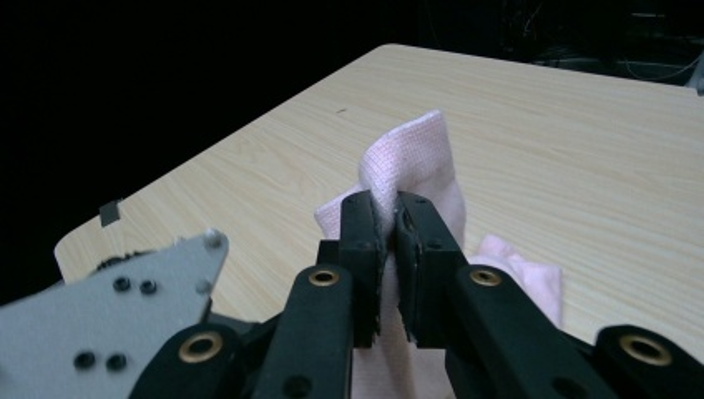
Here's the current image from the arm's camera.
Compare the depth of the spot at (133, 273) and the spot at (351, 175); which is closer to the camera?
the spot at (133, 273)
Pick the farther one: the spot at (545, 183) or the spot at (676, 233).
the spot at (545, 183)
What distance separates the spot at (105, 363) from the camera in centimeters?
9.9 centimetres
